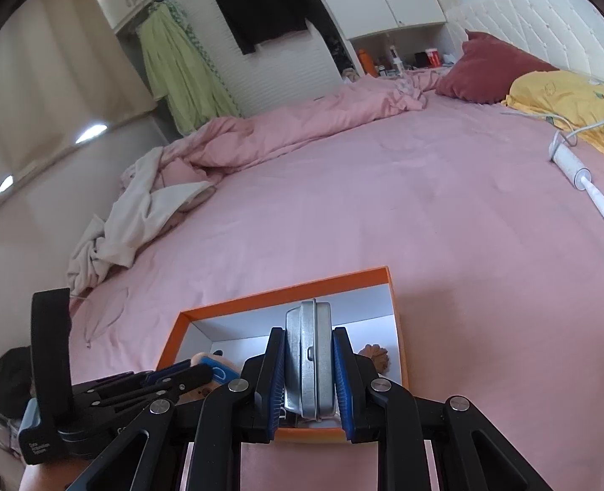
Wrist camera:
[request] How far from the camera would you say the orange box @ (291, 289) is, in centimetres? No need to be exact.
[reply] 23
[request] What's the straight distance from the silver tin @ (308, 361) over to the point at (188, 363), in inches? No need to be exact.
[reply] 6
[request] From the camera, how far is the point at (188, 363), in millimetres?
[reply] 201
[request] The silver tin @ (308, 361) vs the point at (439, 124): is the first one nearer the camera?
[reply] Yes
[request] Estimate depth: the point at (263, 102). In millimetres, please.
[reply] 1347
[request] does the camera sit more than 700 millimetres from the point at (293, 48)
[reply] Yes
